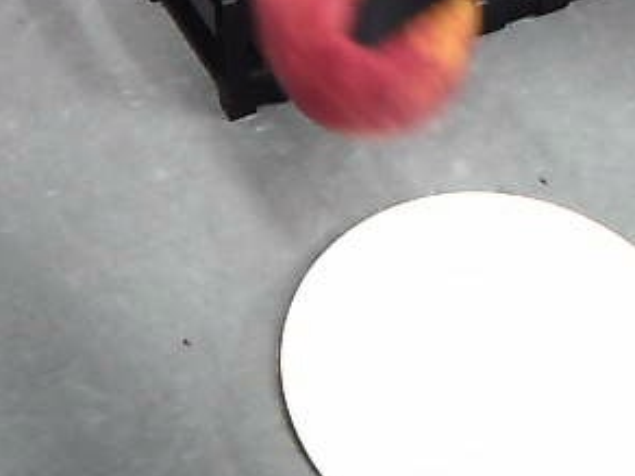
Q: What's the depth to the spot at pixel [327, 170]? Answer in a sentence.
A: Measured from the camera, the spot at pixel [327, 170] is 54.7 cm away.
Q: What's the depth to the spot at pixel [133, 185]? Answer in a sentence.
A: Measured from the camera, the spot at pixel [133, 185] is 53.5 cm away.
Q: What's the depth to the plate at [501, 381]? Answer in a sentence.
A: Measured from the camera, the plate at [501, 381] is 45.9 cm away.
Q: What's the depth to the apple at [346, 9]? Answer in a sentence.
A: Measured from the camera, the apple at [346, 9] is 32.6 cm away.
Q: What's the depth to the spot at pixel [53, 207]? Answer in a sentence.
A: Measured from the camera, the spot at pixel [53, 207] is 52.3 cm away.
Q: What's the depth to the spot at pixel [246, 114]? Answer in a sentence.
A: Measured from the camera, the spot at pixel [246, 114] is 56.9 cm away.
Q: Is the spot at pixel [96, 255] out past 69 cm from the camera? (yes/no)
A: no
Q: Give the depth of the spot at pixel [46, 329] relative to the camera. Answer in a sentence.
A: The z-distance from the camera to the spot at pixel [46, 329] is 47.8 cm.
